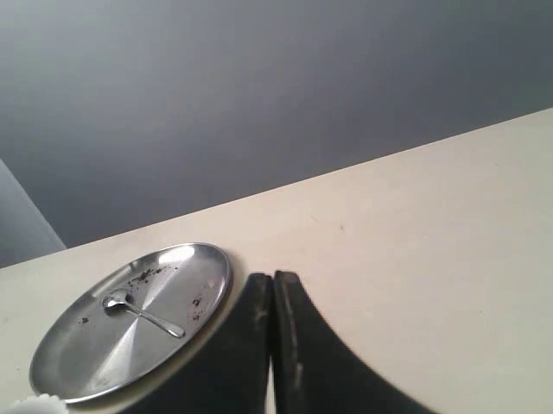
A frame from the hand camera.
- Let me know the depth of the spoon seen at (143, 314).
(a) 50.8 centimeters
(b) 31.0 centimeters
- a
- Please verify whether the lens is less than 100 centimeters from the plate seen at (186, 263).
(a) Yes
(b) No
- a
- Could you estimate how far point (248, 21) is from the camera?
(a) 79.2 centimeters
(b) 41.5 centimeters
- a
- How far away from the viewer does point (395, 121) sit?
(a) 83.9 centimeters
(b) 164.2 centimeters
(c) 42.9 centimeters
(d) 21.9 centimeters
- a
